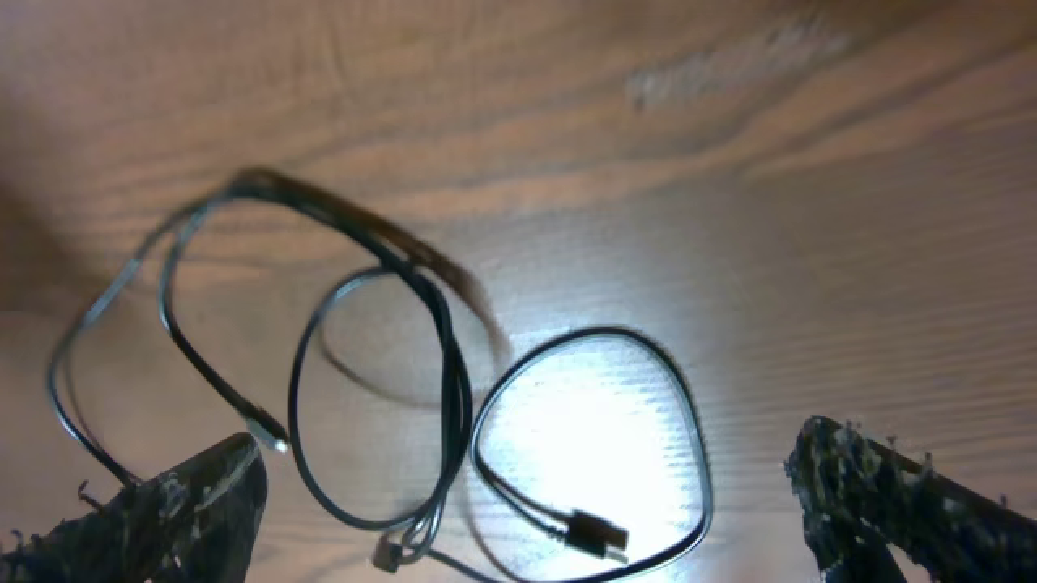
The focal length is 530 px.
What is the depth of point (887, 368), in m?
0.225
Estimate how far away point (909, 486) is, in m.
0.068
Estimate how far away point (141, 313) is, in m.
0.316
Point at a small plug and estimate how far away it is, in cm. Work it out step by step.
Location: (595, 535)
Edge pixels: (567, 525), (624, 548)
Span in pixels = sqrt((624 - 567)^2 + (548 - 525)^2) = 61 px
Actual span ≈ 3.2 cm
Distance = focal length * actual span / span in pixels = 530 * 3.2 / 61 = 27.8 cm
